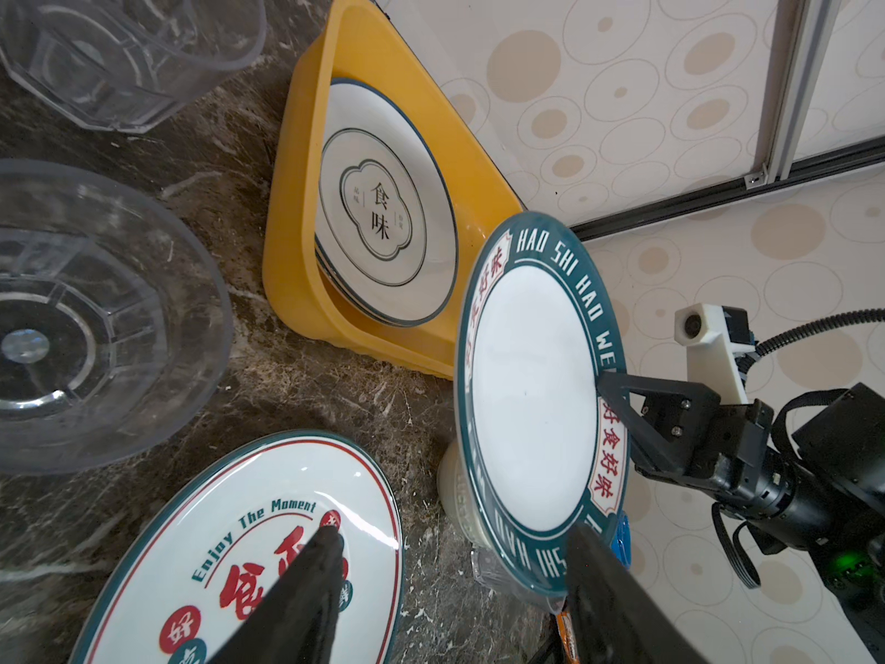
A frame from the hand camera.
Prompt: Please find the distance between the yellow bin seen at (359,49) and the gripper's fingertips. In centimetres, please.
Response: 33.9 centimetres

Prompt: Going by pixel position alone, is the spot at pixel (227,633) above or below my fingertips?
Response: Below

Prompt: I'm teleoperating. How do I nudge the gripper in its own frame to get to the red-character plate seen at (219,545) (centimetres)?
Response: Left by 12.6 centimetres / down by 10.2 centimetres / forward by 7.4 centimetres

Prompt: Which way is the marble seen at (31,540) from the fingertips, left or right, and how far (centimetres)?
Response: Left by 17.3 centimetres

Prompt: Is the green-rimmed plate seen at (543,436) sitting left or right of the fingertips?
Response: Right

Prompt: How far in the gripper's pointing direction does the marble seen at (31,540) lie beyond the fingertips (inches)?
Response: 1.6 inches

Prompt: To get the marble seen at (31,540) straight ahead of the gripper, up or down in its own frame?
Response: Down

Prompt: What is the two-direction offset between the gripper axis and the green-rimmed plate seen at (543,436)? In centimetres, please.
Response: Right by 6.0 centimetres / down by 7.2 centimetres

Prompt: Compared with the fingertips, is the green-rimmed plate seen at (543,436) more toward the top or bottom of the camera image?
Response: Top

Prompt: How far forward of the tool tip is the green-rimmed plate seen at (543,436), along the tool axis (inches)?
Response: 4.7 inches

